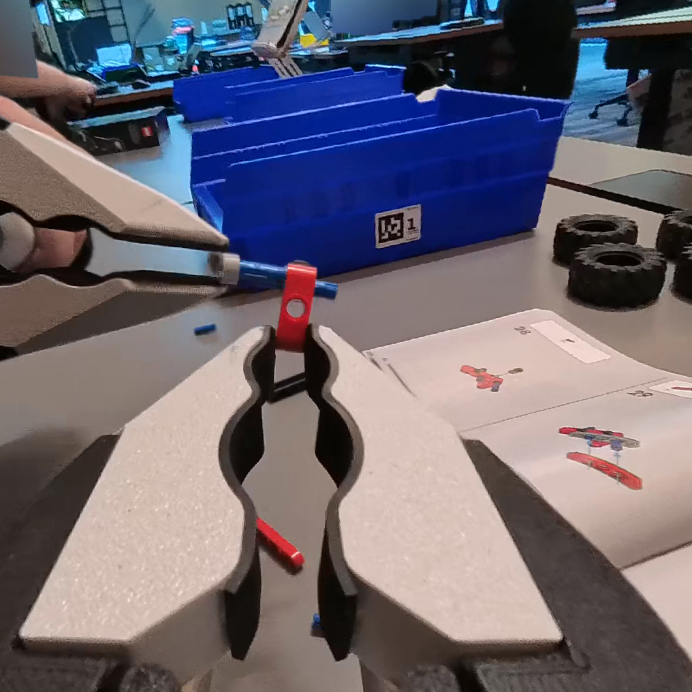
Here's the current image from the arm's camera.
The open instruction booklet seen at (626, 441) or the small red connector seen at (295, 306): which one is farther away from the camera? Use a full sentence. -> Seen from the camera, of the open instruction booklet seen at (626, 441) and the small red connector seen at (295, 306) the further one is the open instruction booklet.
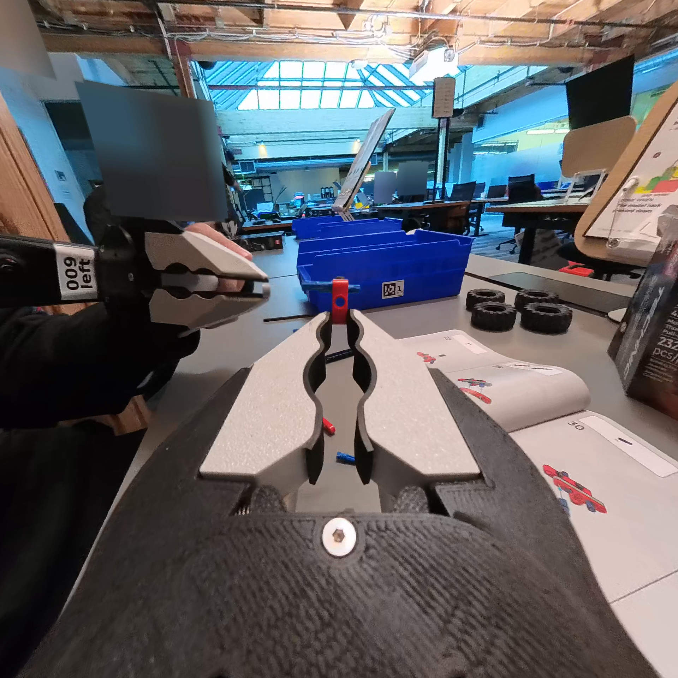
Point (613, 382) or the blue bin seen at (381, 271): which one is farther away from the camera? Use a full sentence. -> Seen from the camera, of point (613, 382) and the blue bin seen at (381, 271) the further one is the blue bin seen at (381, 271).
